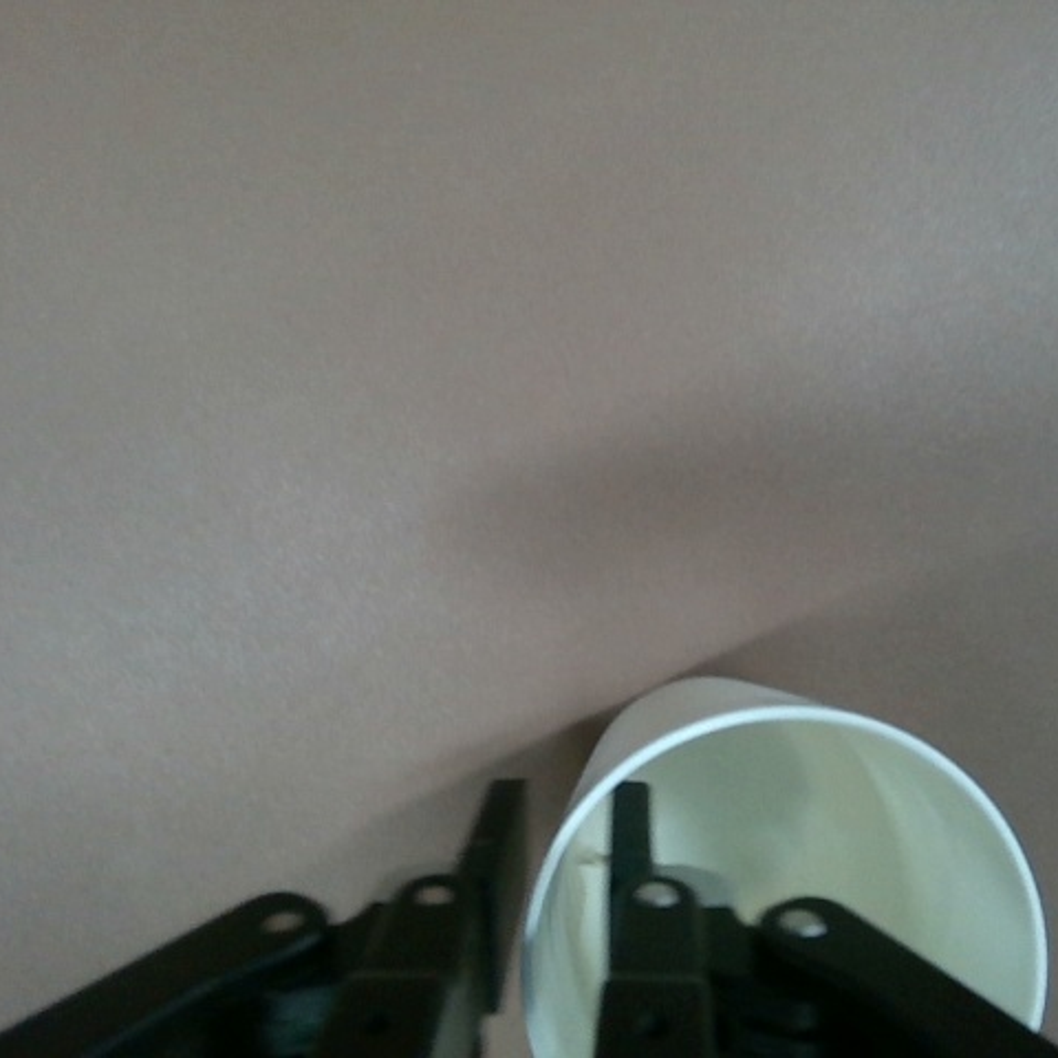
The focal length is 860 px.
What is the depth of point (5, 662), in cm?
19.6
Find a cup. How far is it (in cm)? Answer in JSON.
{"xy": [785, 799], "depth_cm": 19.4}
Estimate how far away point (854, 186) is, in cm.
21.1
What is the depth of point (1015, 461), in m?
0.21
